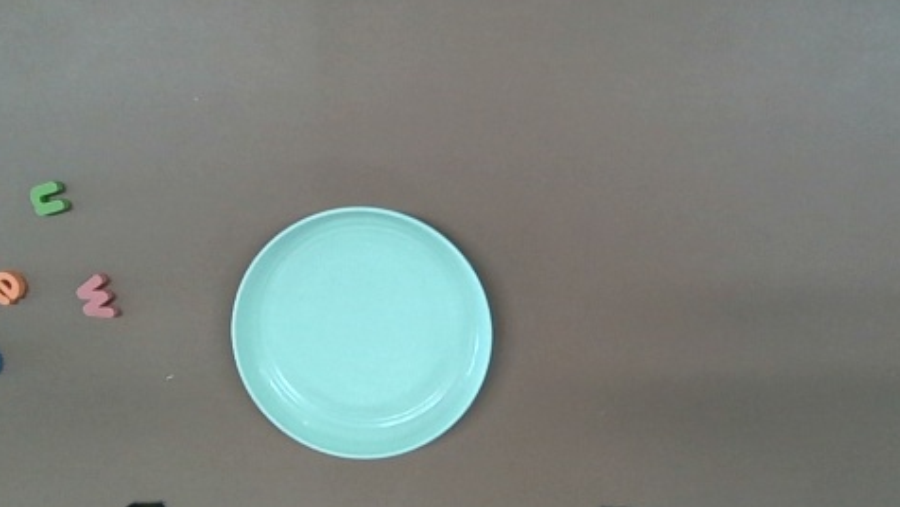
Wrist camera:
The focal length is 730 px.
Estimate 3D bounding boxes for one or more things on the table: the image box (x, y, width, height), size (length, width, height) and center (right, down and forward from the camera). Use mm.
- turquoise plate: [231, 208, 261, 252], [194, 193, 20], [-69, 63, 572] mm

